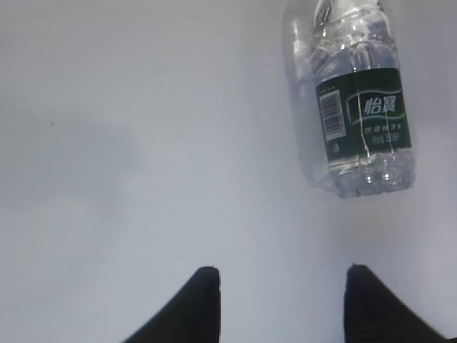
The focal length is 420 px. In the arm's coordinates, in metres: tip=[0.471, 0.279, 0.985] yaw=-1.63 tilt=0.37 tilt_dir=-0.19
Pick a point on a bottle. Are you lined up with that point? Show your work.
Bottle: pixel (354, 49)
Where the gripper would land: (266, 225)
Gap right in the image ≈ 0.056 m
Gap up in the image ≈ 0.122 m
Image right, in the arm's axes = (cos(yaw), sin(yaw)) = (cos(-1.63), sin(-1.63)) = (-0.059, -0.998)
Image up, in the arm's axes = (-sin(yaw), cos(yaw)) = (0.998, -0.059)
Move = gap right · image right + gap up · image up = 0.056 · (-0.059, -0.998) + 0.122 · (0.998, -0.059) = (0.118, -0.063) m
New position = tip + move = (0.471, 0.279) + (0.118, -0.063) = (0.589, 0.216) m
Distance to move = √(0.118² + (-0.063)²) = 0.134 m
Lined up (within 0.02 m)? 0.134 ≥ 0.02, so no
